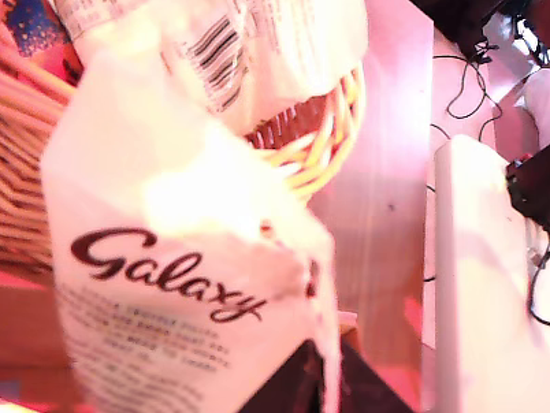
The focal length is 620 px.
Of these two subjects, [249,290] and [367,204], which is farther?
[367,204]

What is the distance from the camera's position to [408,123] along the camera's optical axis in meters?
0.513

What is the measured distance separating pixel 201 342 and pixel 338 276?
0.797ft

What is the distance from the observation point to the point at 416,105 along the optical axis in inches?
21.21

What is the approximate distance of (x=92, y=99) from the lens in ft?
0.348

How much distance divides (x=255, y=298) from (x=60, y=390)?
14.9 cm

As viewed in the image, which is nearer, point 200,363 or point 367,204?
point 200,363

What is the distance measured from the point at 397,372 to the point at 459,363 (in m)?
0.055

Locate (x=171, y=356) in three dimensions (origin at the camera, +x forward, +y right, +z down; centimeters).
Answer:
(12.8, -2.1, 3.1)

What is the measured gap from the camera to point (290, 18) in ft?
0.710

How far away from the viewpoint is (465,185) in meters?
0.497

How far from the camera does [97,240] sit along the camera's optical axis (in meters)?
0.111

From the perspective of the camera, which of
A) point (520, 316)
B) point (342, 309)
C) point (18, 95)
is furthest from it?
point (520, 316)

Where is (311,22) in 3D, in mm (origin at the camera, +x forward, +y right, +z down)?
(218, 13, -64)

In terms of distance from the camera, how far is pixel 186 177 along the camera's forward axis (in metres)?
0.109

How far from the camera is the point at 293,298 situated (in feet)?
0.380

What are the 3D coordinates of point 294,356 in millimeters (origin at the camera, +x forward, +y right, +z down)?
(121, 4, 30)

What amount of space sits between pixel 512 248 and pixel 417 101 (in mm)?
151

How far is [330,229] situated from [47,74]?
24.3 cm

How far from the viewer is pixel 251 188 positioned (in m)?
0.112

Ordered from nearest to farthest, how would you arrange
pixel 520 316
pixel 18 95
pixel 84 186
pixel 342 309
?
pixel 84 186 → pixel 18 95 → pixel 342 309 → pixel 520 316

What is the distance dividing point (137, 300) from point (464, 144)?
457mm

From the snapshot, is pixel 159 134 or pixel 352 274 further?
pixel 352 274
